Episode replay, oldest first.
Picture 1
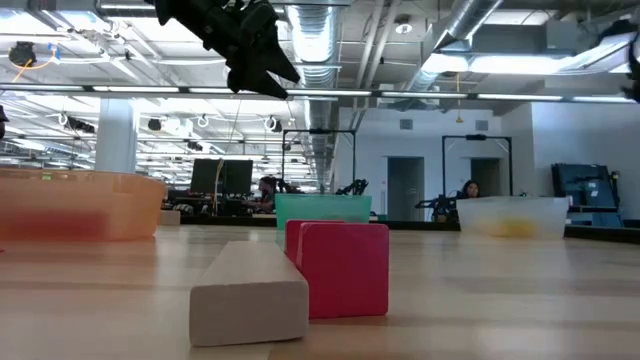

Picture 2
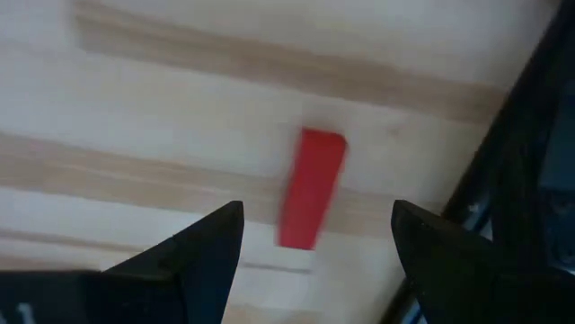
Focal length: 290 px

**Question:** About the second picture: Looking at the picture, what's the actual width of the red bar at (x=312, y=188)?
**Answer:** 28 millimeters.

